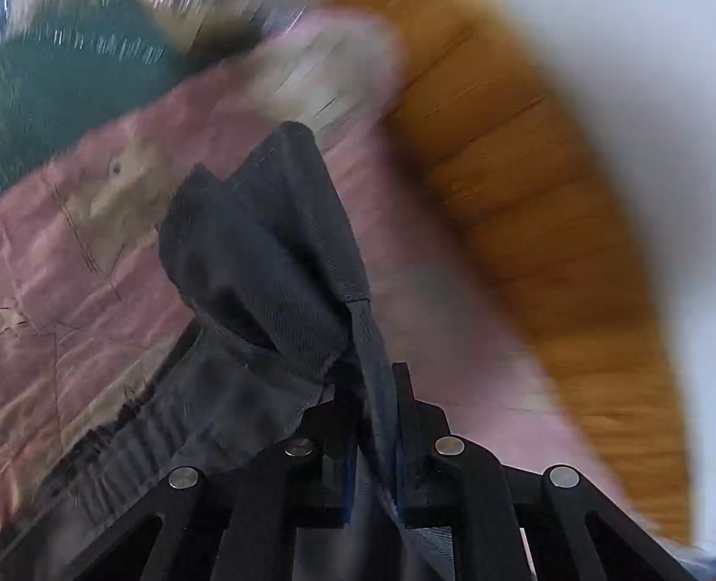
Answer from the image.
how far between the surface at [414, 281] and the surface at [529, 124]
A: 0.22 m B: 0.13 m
A: 0.22 m
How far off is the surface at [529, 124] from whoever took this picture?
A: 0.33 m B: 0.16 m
A: 0.33 m
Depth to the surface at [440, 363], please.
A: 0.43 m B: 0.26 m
A: 0.43 m
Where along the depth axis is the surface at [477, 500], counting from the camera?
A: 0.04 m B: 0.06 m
B: 0.06 m
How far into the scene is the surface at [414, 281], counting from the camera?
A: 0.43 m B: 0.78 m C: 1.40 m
A: 0.43 m
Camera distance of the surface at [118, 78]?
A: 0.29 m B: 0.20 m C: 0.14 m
A: 0.29 m
